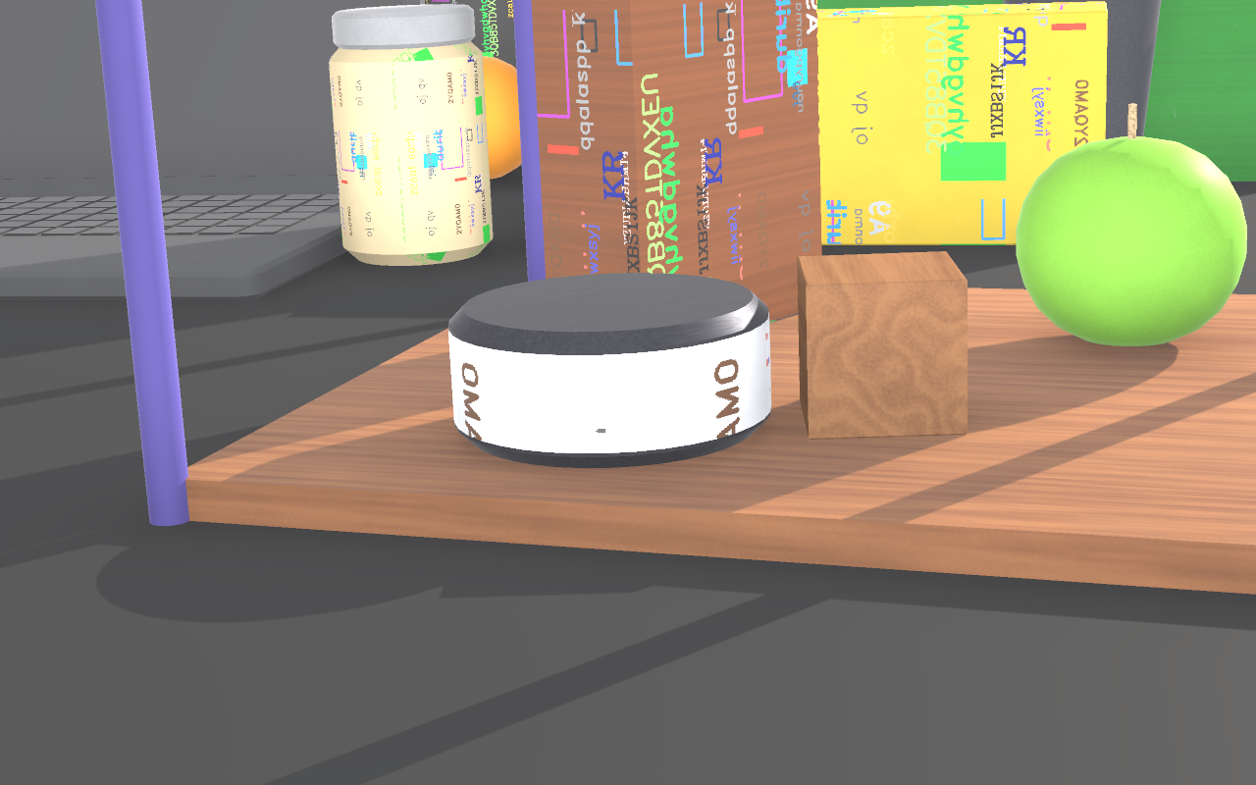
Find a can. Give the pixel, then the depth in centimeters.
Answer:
[610, 369], 48.7 centimeters

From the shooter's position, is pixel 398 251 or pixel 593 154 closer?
pixel 593 154

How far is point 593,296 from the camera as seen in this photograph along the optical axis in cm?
53.1

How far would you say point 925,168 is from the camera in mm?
836

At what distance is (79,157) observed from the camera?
101.7cm

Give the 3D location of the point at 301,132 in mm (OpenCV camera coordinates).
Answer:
(-163, -130, 992)

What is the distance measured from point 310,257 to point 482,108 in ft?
0.319

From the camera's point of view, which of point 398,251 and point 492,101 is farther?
point 492,101

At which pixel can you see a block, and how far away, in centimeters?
(882,345), 50.8 centimeters

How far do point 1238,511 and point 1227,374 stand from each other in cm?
12.9

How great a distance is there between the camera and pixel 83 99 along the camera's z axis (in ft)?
3.338

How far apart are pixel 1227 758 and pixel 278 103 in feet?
2.419

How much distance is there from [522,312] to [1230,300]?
0.885 feet

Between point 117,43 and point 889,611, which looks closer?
point 889,611

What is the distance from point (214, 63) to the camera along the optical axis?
100.3cm

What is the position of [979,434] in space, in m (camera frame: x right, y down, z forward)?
(0.091, 0.011, 0.513)

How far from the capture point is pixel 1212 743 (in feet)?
1.154

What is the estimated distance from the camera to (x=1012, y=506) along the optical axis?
0.453m

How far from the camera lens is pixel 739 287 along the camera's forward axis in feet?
1.754
